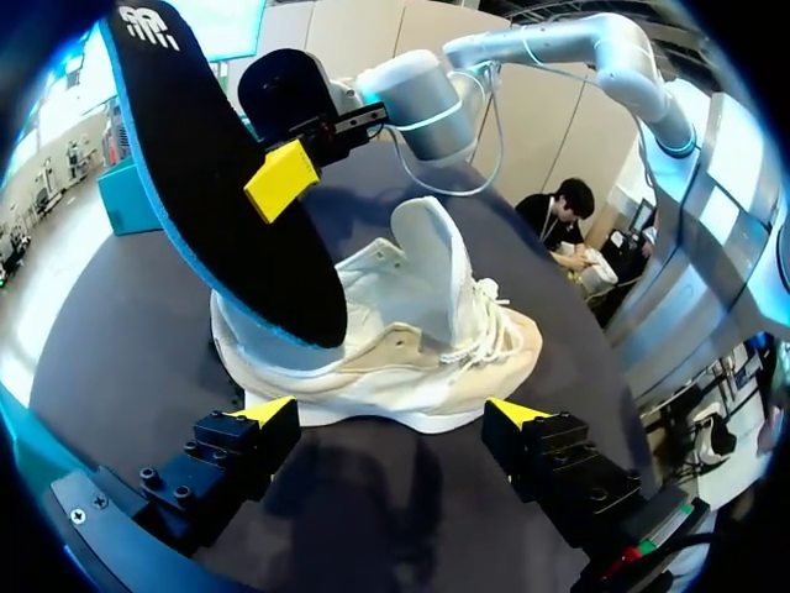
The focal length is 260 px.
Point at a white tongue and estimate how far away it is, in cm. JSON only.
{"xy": [426, 234], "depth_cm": 14.4}
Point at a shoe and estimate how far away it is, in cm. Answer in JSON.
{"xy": [432, 346], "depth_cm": 14.3}
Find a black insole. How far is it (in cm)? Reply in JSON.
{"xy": [195, 148], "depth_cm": 6.5}
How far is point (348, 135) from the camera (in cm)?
15.5
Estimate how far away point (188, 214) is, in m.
0.065
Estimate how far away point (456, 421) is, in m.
0.198
